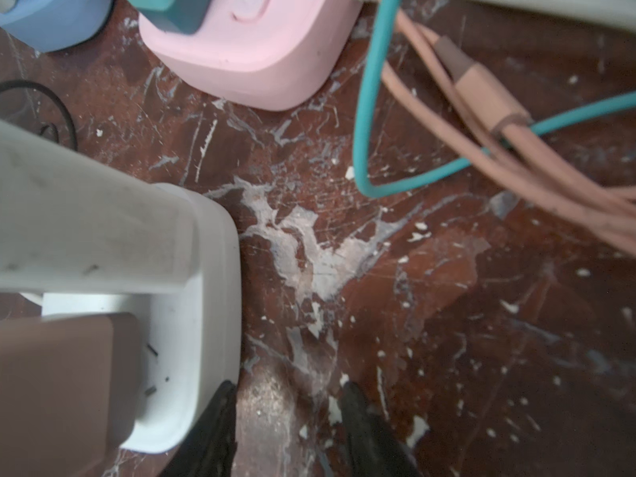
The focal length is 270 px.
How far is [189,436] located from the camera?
0.065m

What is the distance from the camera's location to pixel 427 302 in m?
0.101

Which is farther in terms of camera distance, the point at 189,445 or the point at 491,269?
the point at 491,269

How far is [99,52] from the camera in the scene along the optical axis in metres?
0.173

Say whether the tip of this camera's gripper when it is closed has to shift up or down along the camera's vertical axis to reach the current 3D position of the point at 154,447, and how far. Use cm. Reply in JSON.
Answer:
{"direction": "down", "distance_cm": 1.9}

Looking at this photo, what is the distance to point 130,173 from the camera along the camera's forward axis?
0.493 feet

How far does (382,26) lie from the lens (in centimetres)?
5.2

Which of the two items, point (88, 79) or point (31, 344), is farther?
point (88, 79)

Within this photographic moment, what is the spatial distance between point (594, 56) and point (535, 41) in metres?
0.017

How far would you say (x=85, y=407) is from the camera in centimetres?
6.8

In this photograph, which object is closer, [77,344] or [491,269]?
[77,344]

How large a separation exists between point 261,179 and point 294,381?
3.31 inches

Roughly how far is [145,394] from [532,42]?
179mm

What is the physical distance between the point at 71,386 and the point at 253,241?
0.077 m

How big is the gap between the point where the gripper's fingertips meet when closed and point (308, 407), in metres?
0.020

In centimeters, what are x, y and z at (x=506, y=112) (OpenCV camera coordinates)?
(5.4, -3.4, 8.7)

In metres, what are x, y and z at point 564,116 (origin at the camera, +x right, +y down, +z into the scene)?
(0.074, -0.035, 0.092)

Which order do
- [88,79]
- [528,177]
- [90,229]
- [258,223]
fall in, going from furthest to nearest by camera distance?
1. [88,79]
2. [258,223]
3. [528,177]
4. [90,229]

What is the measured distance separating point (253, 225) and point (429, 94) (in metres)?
0.087

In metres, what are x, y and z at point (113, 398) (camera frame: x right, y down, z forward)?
(-0.065, 0.048, 0.078)

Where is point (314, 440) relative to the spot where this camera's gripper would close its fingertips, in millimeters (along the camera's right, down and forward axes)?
(11, 22, 12)

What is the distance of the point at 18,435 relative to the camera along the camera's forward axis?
2.06 inches

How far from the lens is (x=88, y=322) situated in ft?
0.238

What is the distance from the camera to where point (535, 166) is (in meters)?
0.087

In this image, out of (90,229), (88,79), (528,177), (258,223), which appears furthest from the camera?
(88,79)

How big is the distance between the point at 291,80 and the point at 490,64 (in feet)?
0.235

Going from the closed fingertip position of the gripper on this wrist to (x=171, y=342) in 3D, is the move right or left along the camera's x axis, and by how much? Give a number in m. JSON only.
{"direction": "left", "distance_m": 0.040}
